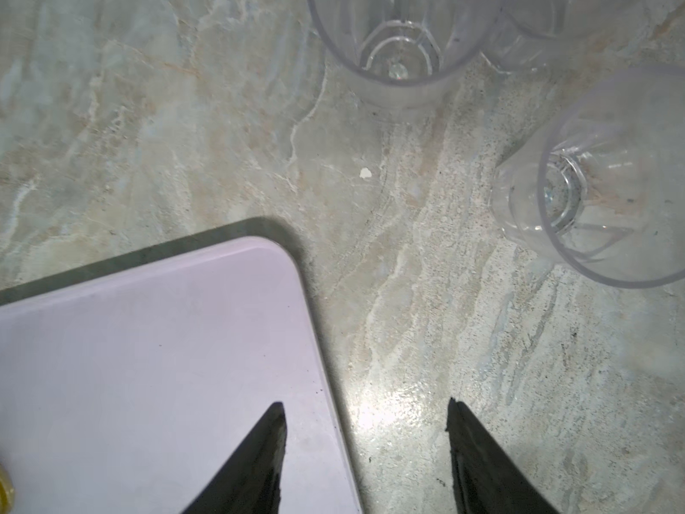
Which is more close to camera, the spot at column 582, row 176 or the spot at column 60, row 386?
The spot at column 582, row 176.
Give the depth of the spot at column 470, row 362 relative to the camera. Use cm.
~21.5 centimetres.
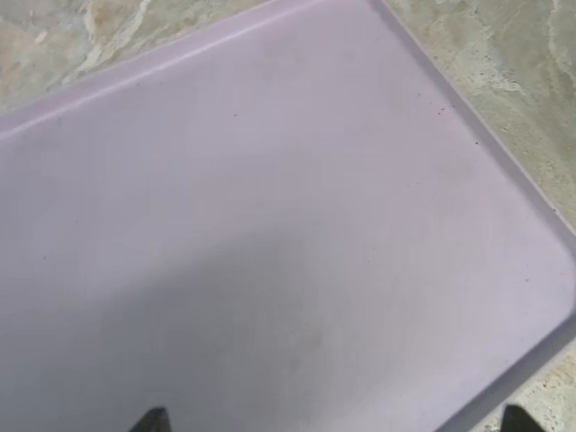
Which is more close to camera, the spot at column 139, row 52 or the spot at column 452, row 278?
The spot at column 452, row 278.
Give the depth of the spot at column 448, row 186 relative to the camera. Use cm.
~27.5 centimetres.
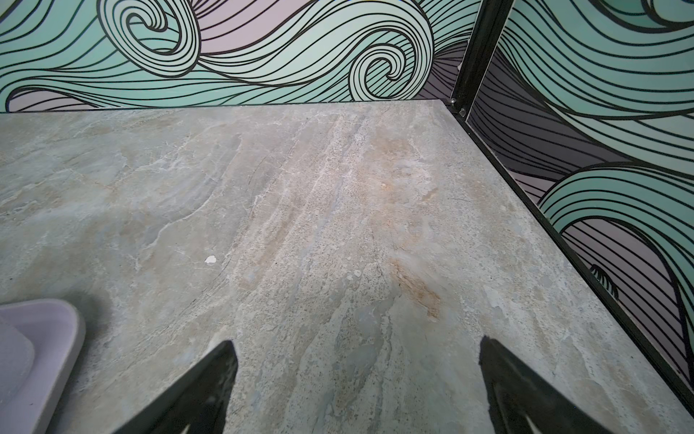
Which is more close to camera, the spot at column 533, row 162 or the spot at column 280, row 386?
The spot at column 280, row 386.
Give the depth of the spot at column 358, row 117 relative to the camera. Use cm.
~36.7 centimetres.
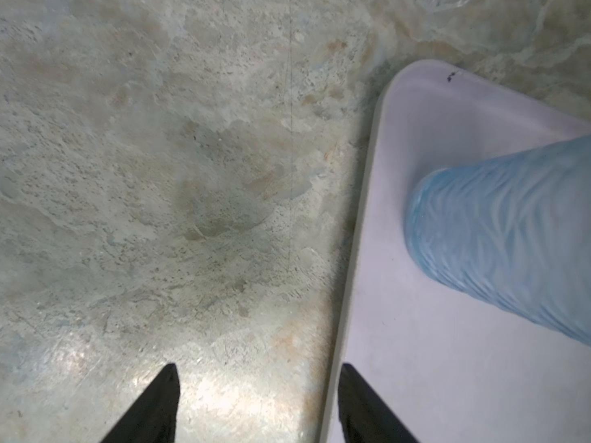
Which is more close to camera, the spot at column 0, row 56 or the spot at column 544, row 79?
The spot at column 0, row 56.
Give the depth of the spot at column 491, row 279 relative to the camera. Use cm.
~12.9 centimetres.
